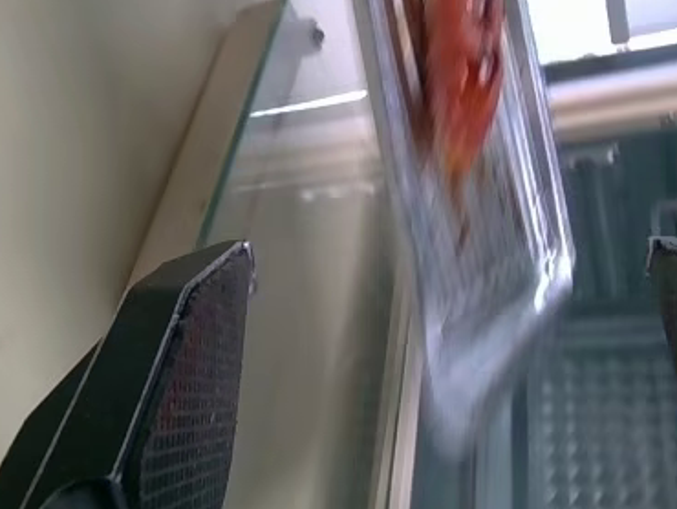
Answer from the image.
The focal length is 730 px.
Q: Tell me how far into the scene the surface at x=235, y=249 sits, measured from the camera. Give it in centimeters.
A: 9.6 cm, roughly.
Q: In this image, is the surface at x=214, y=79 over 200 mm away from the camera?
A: Yes.
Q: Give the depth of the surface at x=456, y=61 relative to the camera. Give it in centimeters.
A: The surface at x=456, y=61 sits about 15.7 cm away.
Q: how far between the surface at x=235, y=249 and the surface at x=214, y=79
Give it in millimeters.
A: I'd say 180 mm.
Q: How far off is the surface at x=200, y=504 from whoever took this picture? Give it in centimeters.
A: About 7.7 cm from the camera.
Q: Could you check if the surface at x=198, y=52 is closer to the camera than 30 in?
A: Yes.
